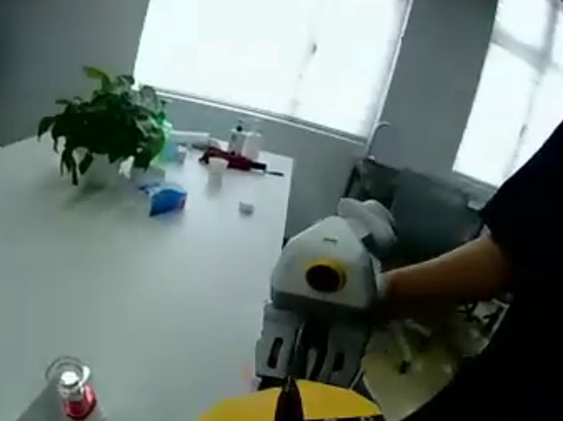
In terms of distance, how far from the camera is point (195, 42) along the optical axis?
7.504 feet

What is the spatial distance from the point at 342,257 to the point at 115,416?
0.379 meters

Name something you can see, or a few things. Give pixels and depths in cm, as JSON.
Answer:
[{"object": "potted plant", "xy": [105, 123], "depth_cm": 89.0}]

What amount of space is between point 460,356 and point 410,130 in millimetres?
1626

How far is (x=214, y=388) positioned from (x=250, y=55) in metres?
2.295

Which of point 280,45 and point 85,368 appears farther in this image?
point 280,45

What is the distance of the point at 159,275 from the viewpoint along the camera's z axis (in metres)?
0.689

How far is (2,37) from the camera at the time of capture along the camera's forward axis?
210.3cm

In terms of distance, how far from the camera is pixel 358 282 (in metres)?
0.229

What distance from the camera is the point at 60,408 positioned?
0.717 feet

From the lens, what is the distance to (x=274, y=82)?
238.2 cm

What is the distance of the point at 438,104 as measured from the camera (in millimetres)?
2327

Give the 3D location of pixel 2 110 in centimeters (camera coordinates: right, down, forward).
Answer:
(-249.4, -92.8, 234.3)

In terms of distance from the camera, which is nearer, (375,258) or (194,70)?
(375,258)

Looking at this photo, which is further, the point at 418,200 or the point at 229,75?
the point at 229,75

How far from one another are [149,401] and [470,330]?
100.25 inches

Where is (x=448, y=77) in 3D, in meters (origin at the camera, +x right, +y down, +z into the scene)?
(1.227, -0.984, 2.253)

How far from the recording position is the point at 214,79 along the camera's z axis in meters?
2.385
